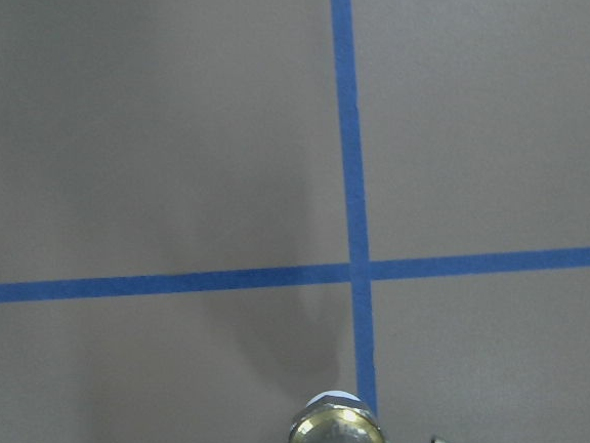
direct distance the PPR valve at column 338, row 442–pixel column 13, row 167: 21 centimeters
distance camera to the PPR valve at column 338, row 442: 18 centimeters
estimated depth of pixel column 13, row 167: 25 centimeters
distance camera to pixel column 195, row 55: 24 centimeters
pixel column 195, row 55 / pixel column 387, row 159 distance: 11 centimeters
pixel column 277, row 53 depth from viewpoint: 24 centimeters
